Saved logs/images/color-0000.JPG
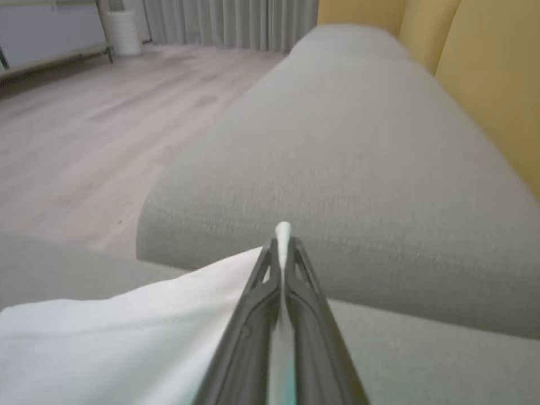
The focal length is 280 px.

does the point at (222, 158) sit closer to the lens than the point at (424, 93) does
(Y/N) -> Y
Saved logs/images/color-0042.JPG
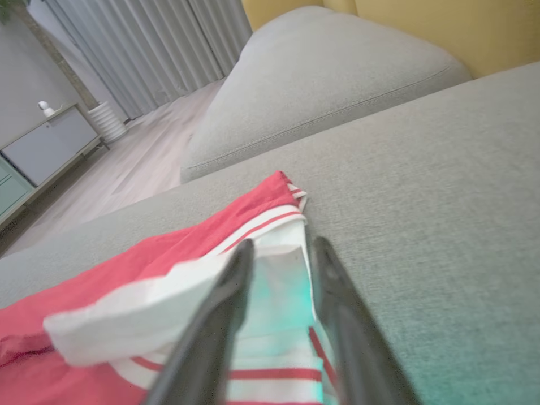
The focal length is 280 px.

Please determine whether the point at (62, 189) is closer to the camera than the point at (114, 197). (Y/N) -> N
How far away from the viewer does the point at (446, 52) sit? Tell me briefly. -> About 471 millimeters from the camera.
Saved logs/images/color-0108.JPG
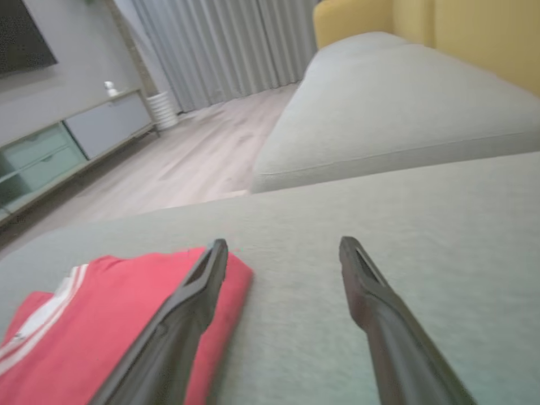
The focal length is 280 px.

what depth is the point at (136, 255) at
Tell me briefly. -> Somewhere near 313 millimeters.
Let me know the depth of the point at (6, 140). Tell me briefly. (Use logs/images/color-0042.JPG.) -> Depth: 2118 millimeters.
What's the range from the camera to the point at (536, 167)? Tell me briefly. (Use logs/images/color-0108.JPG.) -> About 253 millimeters from the camera.
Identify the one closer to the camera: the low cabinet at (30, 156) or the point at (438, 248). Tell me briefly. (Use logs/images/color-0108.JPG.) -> The point at (438, 248), by the look of it.
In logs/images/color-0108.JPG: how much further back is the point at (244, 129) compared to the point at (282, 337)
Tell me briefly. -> Estimated 2064 millimeters.
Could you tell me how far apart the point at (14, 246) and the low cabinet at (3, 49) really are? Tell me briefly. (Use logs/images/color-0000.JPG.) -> Around 2175 millimeters.
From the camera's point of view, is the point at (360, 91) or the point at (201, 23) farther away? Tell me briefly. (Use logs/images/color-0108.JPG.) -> I'd go with the point at (201, 23).
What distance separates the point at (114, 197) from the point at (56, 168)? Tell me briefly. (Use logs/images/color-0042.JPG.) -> Somewhere around 1005 millimeters.
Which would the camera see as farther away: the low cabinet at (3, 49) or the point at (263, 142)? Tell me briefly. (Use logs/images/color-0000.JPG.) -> The low cabinet at (3, 49), it's more distant.
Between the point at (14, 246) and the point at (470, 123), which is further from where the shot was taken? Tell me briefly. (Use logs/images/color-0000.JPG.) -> It's the point at (470, 123).
